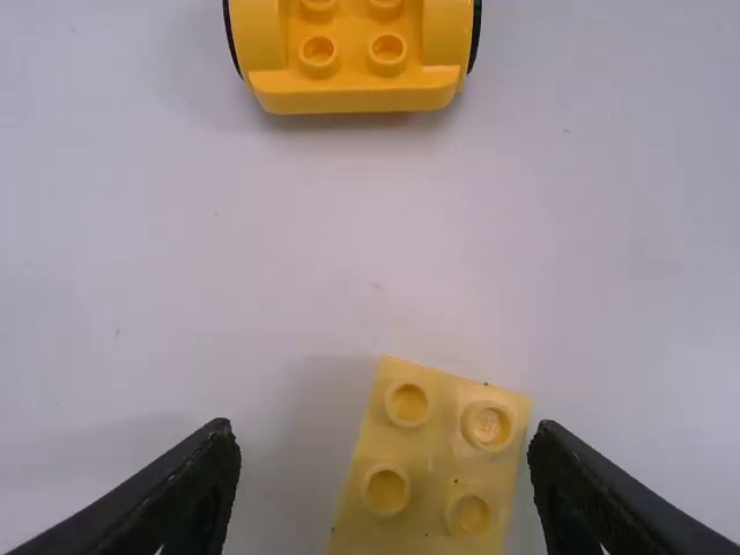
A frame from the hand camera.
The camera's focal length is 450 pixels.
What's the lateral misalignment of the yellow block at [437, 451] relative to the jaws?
1.1cm right
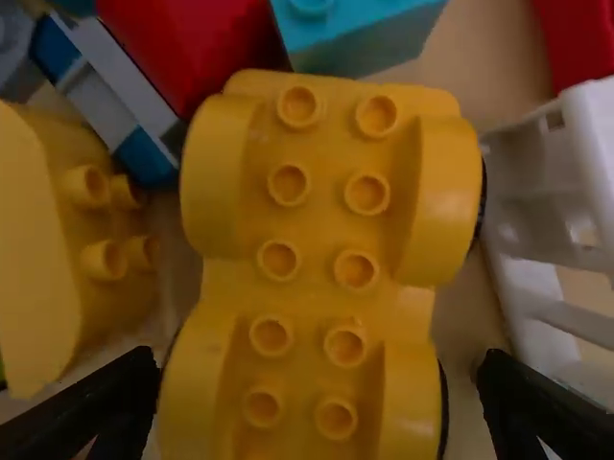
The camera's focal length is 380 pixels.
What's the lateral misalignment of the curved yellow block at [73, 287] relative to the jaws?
4.8cm left
